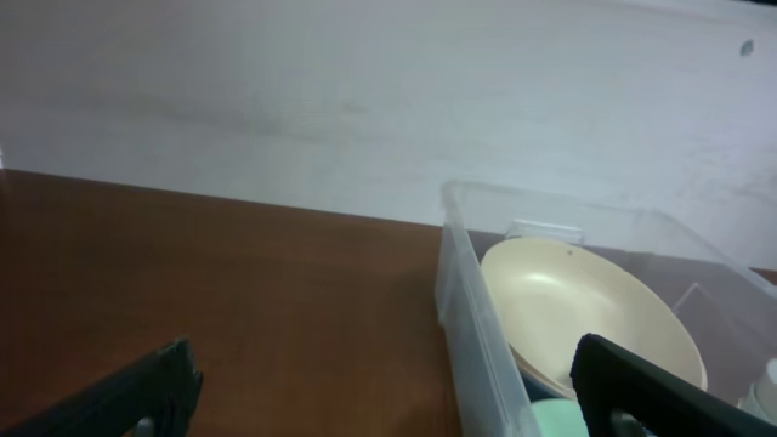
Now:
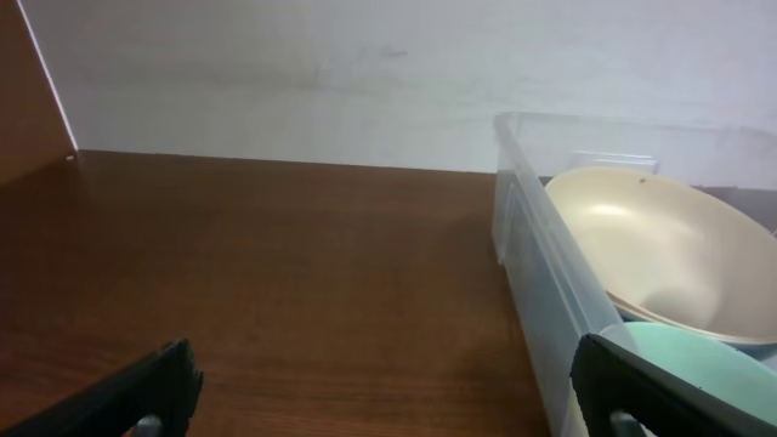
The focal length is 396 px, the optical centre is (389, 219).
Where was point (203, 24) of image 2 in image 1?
[162, 61]
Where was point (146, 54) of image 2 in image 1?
[97, 81]
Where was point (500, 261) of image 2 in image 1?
[440, 321]
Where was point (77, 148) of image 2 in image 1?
[2, 167]
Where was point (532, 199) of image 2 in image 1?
[469, 279]
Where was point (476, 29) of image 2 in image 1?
[431, 96]
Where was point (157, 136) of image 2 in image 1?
[99, 164]
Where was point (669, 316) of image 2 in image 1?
hidden
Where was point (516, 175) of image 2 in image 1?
[457, 249]
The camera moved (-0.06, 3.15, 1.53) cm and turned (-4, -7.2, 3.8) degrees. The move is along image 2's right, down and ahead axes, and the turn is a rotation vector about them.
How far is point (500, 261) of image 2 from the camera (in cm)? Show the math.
Same point in image 1: (440, 321)
Lens distortion: small
With the camera's turn undone = (440, 321) rotated by (4, 7.2, -3.8) degrees = (496, 289)
Shift in y = 289 - 261 = 28 px
Pixels from centre = 289 - 219 = 70 px
Depth = (focal length · move down - pixels from centre · move ahead) / shift = (396 · 3.15 - 70 · 1.53) / 28 = (1247.4 - 107.1) / 28 = 1140.3 / 28 = 40.7 cm
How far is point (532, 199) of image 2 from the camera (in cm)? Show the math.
Same point in image 1: (469, 279)
Lens distortion: small
With the camera's turn undone = (469, 279) rotated by (4, 7.2, -3.8) degrees = (525, 245)
Shift in y = 245 - 199 = 46 px
Pixels from centre = 245 - 219 = 26 px
Depth = (focal length · move down - pixels from centre · move ahead) / shift = (396 · 3.15 - 26 · 1.53) / 46 = (1247.4 - 39.78) / 46 = 1207.62 / 46 = 26.3 cm
